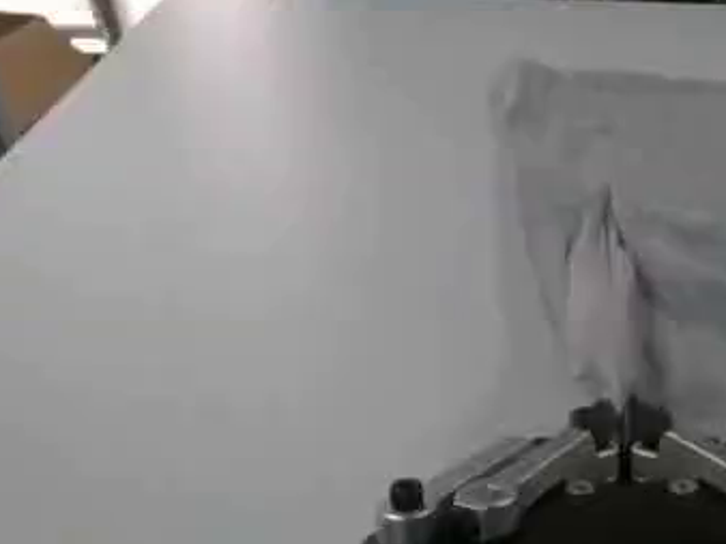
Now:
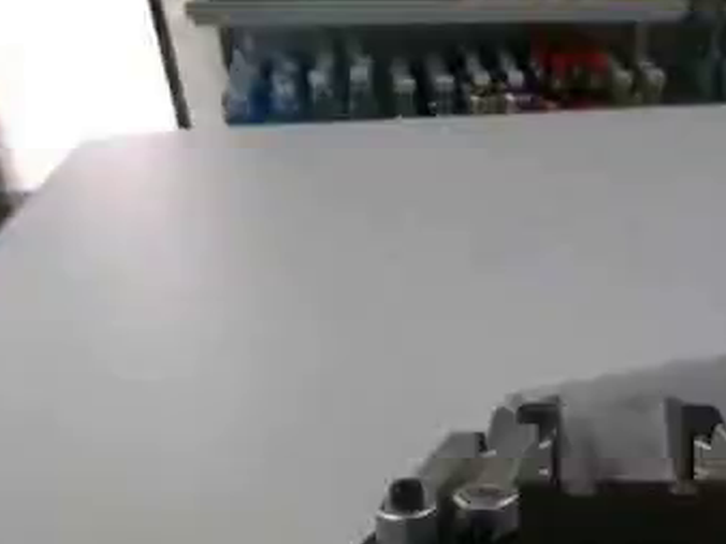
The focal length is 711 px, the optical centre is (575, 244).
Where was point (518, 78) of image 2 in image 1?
out of view
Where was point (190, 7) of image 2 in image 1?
out of view
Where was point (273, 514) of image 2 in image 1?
[308, 340]
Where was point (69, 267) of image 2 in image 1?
[153, 105]
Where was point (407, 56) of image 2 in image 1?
out of view
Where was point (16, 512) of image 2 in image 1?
[88, 308]
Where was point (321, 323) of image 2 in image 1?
[375, 179]
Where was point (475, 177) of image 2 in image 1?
[545, 58]
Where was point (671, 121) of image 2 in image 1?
out of view
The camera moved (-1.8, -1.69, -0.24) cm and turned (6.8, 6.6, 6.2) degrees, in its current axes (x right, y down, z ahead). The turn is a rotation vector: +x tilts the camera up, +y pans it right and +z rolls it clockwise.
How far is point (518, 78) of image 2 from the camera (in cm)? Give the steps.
Match in image 1: out of view, so can't triangulate
Depth by eye: about 135.4 cm
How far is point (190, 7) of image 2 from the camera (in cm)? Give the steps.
Match in image 1: out of view, so can't triangulate
Depth by eye: about 115.1 cm
